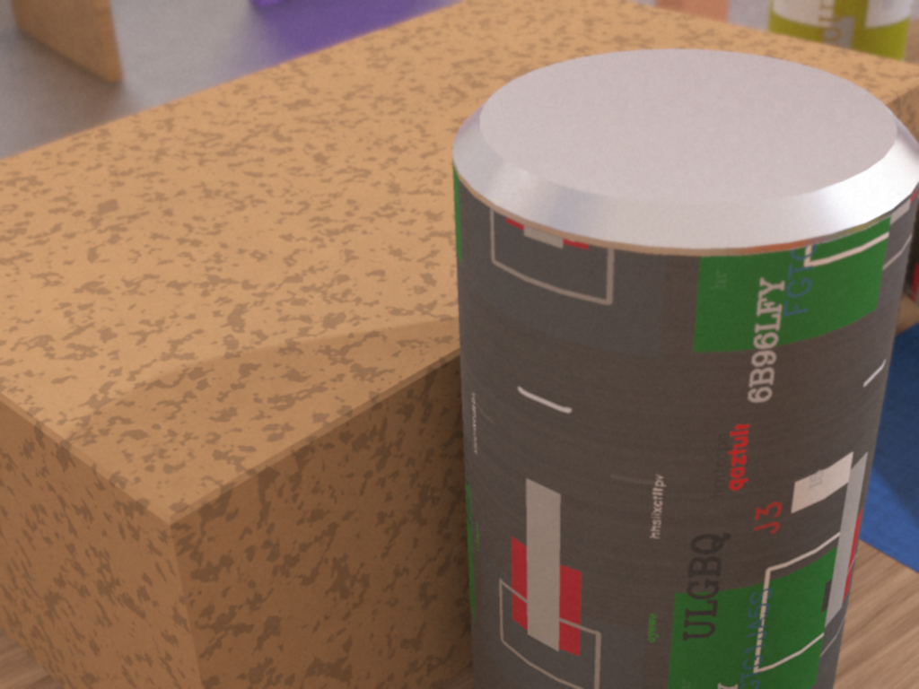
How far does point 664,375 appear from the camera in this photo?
0.535 feet

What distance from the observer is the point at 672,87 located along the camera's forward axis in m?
0.188

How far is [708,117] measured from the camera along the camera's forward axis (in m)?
0.178

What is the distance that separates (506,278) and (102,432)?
0.073 meters

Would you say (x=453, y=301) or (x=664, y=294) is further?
(x=453, y=301)

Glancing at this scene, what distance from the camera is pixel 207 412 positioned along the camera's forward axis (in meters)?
0.202

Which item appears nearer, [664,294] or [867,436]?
[664,294]

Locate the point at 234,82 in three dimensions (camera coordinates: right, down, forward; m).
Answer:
(-0.060, -0.069, 0.333)

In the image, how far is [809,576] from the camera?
0.616 ft

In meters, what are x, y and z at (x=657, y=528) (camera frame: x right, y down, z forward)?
(0.028, 0.026, 0.176)

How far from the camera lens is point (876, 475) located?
0.302m

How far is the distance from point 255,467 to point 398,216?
0.283 ft

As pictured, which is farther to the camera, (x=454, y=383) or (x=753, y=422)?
(x=454, y=383)

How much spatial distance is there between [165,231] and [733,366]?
139 mm

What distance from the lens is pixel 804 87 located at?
0.186 meters

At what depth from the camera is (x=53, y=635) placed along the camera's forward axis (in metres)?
0.242

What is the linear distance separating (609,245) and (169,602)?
8.9 centimetres
